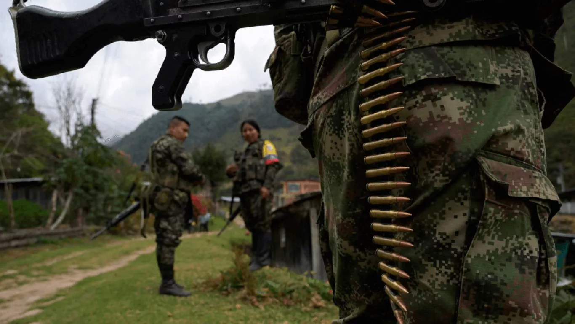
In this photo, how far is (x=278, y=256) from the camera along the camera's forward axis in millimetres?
6527

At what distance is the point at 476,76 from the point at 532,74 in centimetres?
19

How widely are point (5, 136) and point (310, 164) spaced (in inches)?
1962

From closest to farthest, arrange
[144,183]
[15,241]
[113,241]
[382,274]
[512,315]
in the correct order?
1. [512,315]
2. [382,274]
3. [15,241]
4. [113,241]
5. [144,183]

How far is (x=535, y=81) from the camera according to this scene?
1200 millimetres

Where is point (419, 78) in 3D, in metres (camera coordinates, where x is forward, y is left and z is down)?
(1.14, -0.37, -0.23)

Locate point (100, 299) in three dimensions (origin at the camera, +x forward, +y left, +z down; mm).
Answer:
(4859, 2233, 1635)

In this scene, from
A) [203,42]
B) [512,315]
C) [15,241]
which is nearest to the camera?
[512,315]

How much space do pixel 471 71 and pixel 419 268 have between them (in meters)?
0.56

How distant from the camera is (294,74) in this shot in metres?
1.79

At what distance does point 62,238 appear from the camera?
12789mm

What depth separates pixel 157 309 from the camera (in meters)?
4.43

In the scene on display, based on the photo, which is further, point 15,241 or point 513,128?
point 15,241

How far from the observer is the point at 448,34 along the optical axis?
1.15 meters

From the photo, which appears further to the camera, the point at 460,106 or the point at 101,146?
the point at 101,146

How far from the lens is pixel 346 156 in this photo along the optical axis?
1.35m

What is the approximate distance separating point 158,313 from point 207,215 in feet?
46.8

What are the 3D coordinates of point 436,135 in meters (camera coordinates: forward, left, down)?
(1.11, -0.41, -0.07)

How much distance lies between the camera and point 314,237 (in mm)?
5668

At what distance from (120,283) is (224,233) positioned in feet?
25.3

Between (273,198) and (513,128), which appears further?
(273,198)

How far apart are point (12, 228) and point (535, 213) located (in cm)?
1386

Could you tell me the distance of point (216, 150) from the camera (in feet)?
93.8
